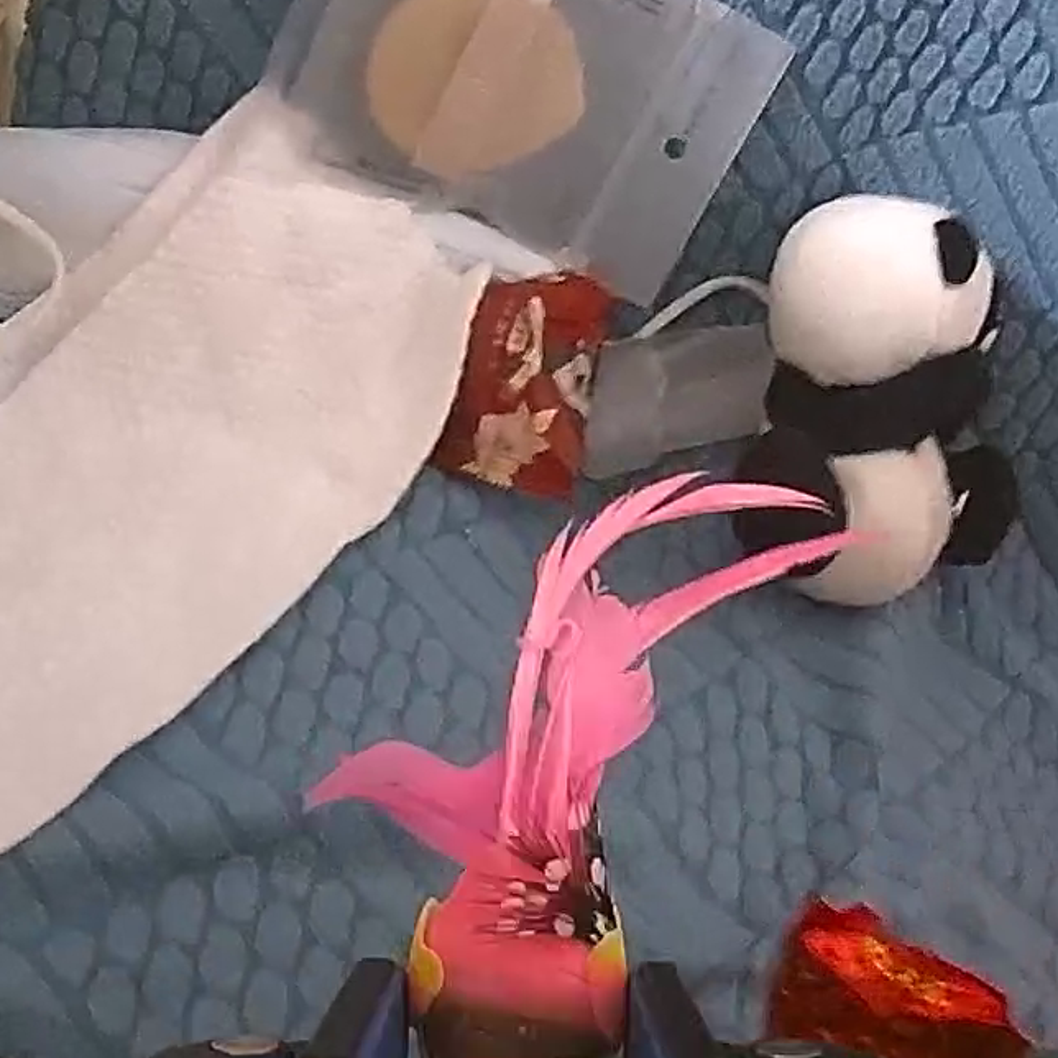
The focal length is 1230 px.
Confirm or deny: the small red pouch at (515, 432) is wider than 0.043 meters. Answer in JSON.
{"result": false}

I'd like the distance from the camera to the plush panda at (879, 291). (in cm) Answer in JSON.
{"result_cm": 26.6}

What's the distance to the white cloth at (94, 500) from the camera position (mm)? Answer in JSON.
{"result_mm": 245}

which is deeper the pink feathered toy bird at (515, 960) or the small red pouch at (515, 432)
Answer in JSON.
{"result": "small red pouch"}

